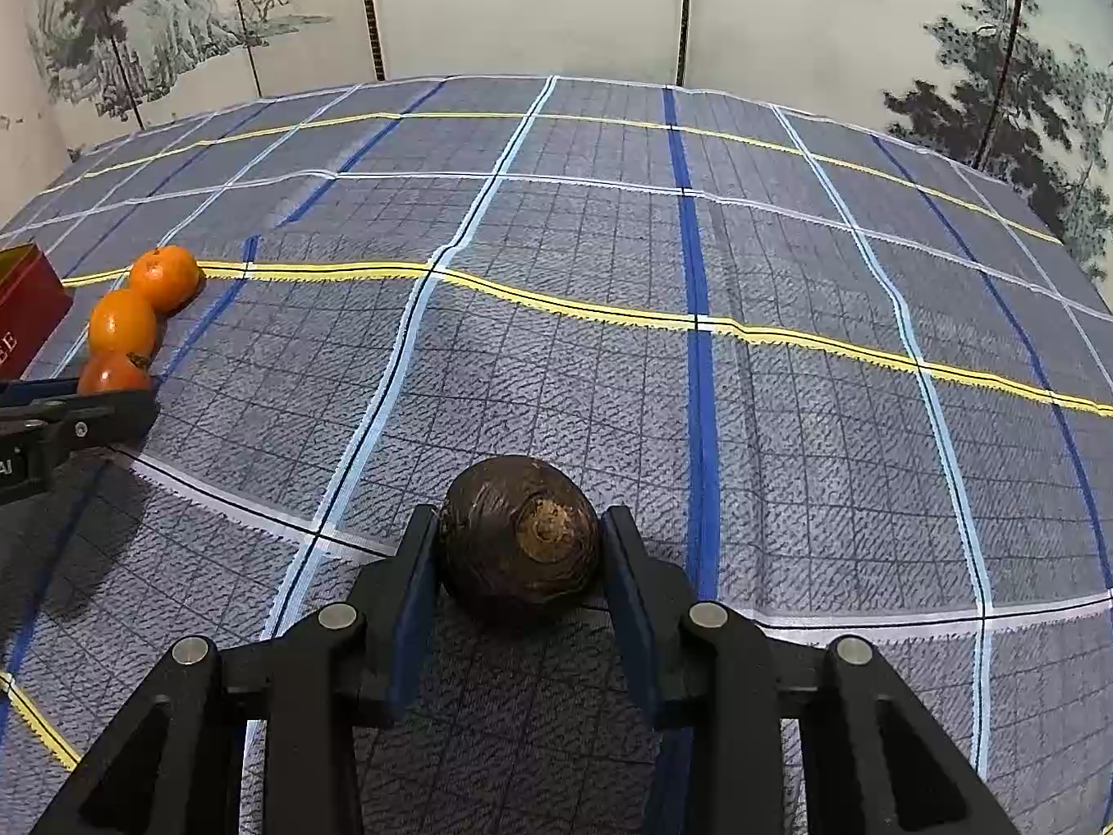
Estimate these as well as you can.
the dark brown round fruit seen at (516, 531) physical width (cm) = 3
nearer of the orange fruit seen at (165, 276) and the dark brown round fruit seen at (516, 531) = dark brown round fruit
